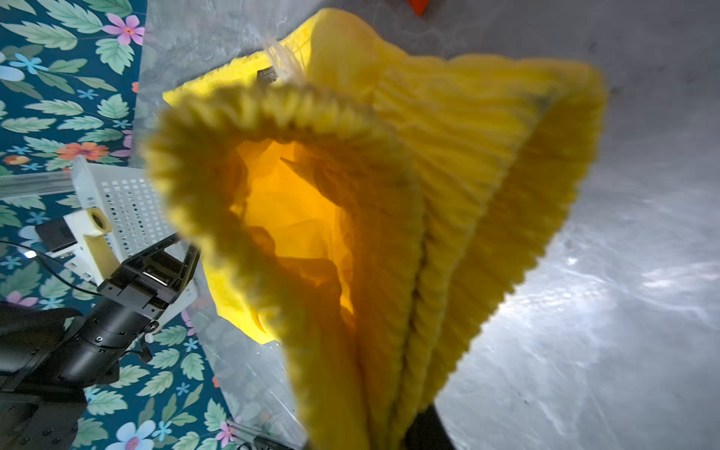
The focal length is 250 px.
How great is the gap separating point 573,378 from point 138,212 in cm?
64.2

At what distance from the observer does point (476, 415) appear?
21.2 cm

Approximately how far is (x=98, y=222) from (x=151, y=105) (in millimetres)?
281

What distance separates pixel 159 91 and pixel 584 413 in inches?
25.85

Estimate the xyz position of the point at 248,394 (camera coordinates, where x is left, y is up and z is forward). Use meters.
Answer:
(0.281, -0.366, 0.552)

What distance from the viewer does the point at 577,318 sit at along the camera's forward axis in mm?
152

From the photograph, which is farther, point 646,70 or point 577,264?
point 577,264

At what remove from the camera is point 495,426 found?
0.204 m

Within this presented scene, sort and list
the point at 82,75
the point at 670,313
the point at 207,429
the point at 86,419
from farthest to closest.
the point at 207,429 > the point at 86,419 > the point at 82,75 > the point at 670,313

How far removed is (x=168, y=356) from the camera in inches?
27.32

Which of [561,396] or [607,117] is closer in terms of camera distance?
[607,117]

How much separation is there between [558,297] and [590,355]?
0.122 ft

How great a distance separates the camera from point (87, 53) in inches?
17.20

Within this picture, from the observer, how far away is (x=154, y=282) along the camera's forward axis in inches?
11.38

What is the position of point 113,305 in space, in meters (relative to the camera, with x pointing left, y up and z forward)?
(0.297, -0.093, 0.284)

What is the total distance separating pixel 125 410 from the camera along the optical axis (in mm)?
612

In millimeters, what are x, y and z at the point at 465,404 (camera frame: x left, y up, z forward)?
(-76, -151, 217)

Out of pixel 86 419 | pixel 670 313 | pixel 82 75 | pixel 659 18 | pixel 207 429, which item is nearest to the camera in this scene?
pixel 659 18

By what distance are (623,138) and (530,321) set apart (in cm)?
11.2

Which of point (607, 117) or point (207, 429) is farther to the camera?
point (207, 429)

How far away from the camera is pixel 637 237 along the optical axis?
127 millimetres

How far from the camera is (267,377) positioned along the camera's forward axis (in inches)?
18.20

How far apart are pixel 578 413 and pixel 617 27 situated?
210mm
